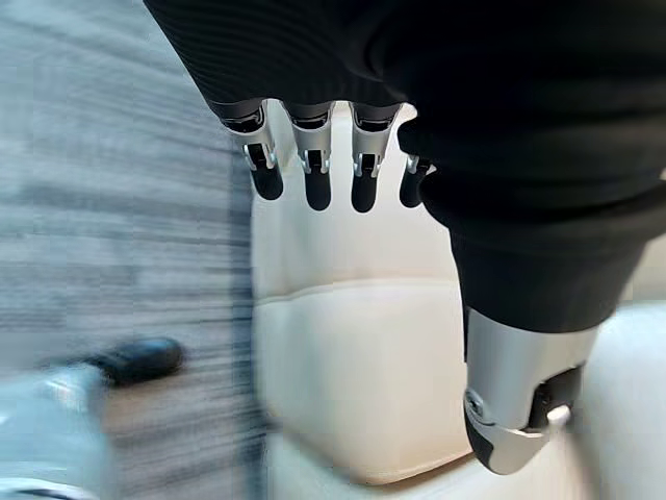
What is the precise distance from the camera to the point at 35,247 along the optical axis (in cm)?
49.7

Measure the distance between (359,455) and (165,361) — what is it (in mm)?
367

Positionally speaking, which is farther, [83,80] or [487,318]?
[83,80]

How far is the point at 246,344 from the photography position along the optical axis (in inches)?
24.80

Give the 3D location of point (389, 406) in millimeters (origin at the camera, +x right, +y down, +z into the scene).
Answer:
(50, 138, 324)

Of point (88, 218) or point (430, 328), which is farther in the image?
point (88, 218)

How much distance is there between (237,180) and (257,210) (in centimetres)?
10.8

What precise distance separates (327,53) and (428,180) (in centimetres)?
3.3

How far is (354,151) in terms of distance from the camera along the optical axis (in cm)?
15.9

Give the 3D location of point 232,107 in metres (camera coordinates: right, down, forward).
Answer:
(-0.035, -0.052, 0.107)

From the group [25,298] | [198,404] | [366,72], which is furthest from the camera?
[198,404]

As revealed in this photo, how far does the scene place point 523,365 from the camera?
63 mm

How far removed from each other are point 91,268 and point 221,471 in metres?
0.410

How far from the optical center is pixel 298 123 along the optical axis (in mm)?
135

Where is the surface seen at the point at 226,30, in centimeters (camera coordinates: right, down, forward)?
(-2.2, -4.5, 6.3)

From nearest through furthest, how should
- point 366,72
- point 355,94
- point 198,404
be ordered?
point 366,72
point 355,94
point 198,404

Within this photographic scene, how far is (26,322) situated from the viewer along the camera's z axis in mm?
478

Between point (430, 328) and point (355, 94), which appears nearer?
point (355, 94)

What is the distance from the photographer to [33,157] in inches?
20.16

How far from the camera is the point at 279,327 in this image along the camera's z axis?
0.459 m

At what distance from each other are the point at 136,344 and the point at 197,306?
108mm

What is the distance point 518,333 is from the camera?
0.200ft

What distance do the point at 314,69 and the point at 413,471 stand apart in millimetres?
368
